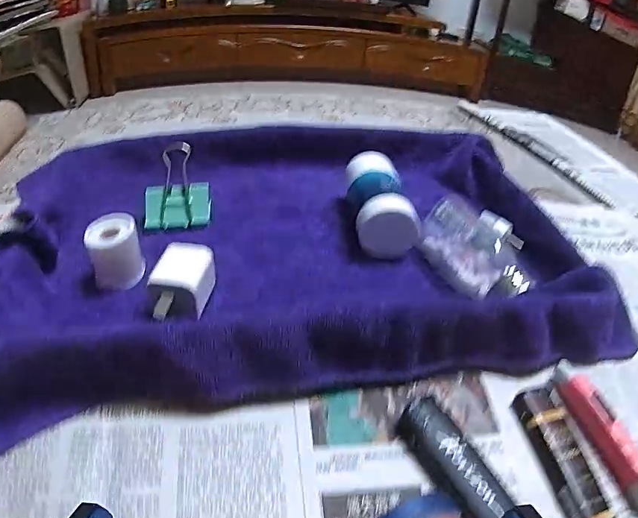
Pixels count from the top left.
Between the spot at pixel [535, 18] and the spot at pixel [532, 146], the more distant from the lens is the spot at pixel [535, 18].
The estimated depth of the spot at pixel [8, 71] from the camera is 1.606 m.
The distance from the camera to the spot at pixel [249, 49] exceeds that to the spot at pixel [5, 127] by 1.476 m.
The distance from the spot at pixel [5, 127] to the spot at pixel [532, 146] is 0.591 m.
The distance of the spot at pixel [8, 71] from the spot at pixel [604, 275] is about 2.249 m.
The camera sees the spot at pixel [604, 275] at a depth of 0.233 m.
From where the picture was taken, the spot at pixel [264, 261] is about 0.262 m away.
A straight line from the spot at pixel [249, 49] to the spot at pixel [264, 261] would be 1.902 m long.
